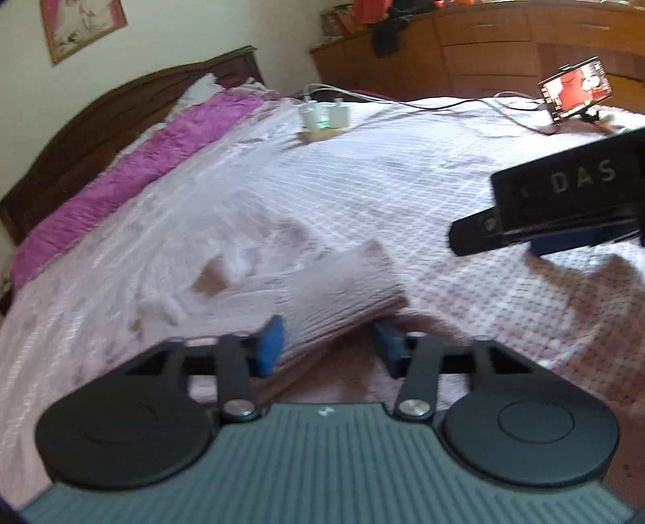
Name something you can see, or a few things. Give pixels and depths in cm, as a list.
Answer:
- bed (403, 181): 33.1 cm
- knitted lilac garment (323, 290): 17.3 cm

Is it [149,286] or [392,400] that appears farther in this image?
[149,286]

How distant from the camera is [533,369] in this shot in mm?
66

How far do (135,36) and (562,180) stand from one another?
7.572 ft

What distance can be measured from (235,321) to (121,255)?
1.695ft

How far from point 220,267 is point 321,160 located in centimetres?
30.7

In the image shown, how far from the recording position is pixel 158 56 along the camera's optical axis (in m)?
1.469

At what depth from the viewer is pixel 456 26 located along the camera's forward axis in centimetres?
108.9

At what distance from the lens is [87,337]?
0.994ft

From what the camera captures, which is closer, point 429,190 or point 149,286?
point 429,190

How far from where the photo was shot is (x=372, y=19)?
1484 mm

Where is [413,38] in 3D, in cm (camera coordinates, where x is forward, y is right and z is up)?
(133.9, 49.0, 118.4)

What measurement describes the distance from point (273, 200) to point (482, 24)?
4.603ft

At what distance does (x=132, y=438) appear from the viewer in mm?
42

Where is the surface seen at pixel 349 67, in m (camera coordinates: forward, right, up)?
(1.868, 0.159, 1.298)

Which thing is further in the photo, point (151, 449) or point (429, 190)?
point (429, 190)

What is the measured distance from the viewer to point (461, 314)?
16.1 cm

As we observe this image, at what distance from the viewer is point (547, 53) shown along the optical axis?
0.815m
